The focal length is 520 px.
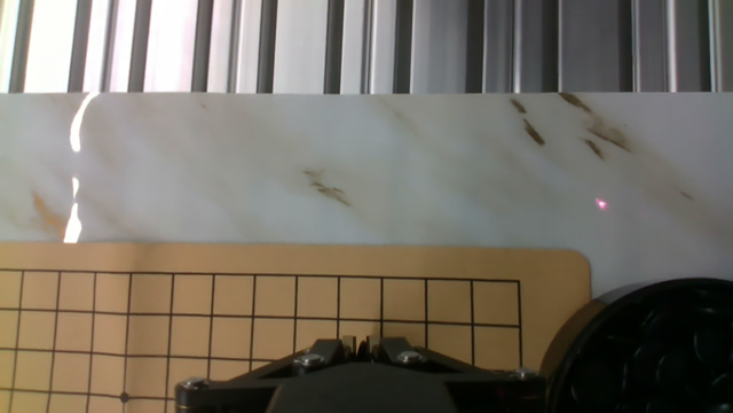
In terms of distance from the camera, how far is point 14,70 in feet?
1.057

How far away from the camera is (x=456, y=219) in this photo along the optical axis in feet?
0.907

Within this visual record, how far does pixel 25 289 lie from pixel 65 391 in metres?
0.064

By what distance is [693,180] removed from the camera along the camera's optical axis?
0.263 metres

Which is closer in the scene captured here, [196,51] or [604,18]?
[604,18]

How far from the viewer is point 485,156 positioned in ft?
0.913

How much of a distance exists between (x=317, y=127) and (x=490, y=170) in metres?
0.099

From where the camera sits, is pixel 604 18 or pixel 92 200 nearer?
pixel 604 18

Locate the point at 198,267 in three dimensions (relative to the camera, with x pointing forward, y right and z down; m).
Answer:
(0.290, -0.096, 0.037)

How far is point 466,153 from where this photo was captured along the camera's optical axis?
28.0cm

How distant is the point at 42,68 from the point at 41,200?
82mm

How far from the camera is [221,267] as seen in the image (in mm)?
289

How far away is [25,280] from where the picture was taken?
0.992 ft

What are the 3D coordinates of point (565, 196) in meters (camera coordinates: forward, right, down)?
(0.270, 0.102, -0.003)

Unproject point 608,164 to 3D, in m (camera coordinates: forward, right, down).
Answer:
(0.270, 0.124, -0.019)

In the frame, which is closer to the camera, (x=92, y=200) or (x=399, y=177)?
(x=399, y=177)

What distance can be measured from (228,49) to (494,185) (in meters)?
0.173

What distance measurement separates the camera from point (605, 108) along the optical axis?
273 millimetres

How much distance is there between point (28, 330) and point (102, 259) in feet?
0.196

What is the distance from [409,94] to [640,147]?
0.124 meters

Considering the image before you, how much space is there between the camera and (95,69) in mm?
316
